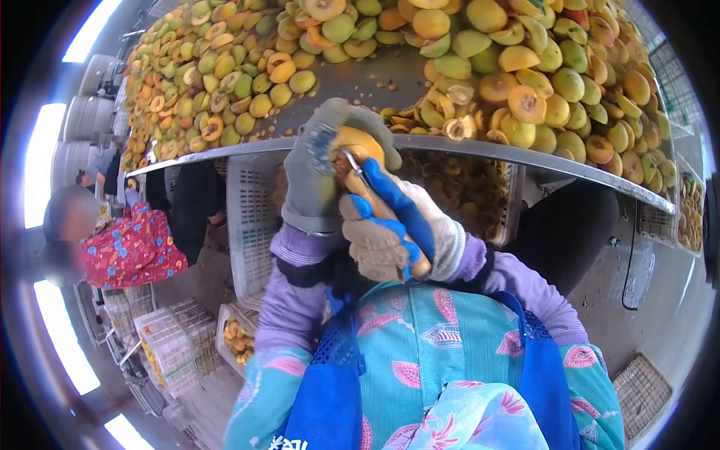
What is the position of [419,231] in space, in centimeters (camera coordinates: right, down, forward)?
(4.4, 0.1, 20.2)

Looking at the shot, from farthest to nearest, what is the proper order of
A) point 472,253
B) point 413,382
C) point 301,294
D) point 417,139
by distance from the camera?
point 417,139 > point 301,294 > point 472,253 > point 413,382

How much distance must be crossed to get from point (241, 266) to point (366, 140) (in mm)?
684

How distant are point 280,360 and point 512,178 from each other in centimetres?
55.2

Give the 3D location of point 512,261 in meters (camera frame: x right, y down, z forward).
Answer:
(0.171, 0.037, 0.239)

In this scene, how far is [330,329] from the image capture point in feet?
0.759

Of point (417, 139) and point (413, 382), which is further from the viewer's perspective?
point (417, 139)

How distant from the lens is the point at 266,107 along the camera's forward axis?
0.419m

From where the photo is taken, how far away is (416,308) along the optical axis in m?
0.226

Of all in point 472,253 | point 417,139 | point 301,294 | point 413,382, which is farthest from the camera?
point 417,139

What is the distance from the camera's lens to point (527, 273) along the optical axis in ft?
0.759

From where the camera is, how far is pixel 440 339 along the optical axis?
19.8cm

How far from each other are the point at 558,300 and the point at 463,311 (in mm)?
148

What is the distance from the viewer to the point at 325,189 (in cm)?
20.6

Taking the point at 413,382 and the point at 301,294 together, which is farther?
the point at 301,294

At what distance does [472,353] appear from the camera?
0.177m

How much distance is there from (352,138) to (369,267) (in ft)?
0.390

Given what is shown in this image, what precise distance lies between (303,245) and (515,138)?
30.9 centimetres

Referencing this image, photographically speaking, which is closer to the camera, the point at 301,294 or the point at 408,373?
the point at 408,373

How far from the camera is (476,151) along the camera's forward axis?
28.3cm

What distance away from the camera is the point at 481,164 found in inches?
19.02

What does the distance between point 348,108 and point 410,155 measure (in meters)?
0.360

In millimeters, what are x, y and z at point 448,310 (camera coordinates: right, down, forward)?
(78, 80, 214)
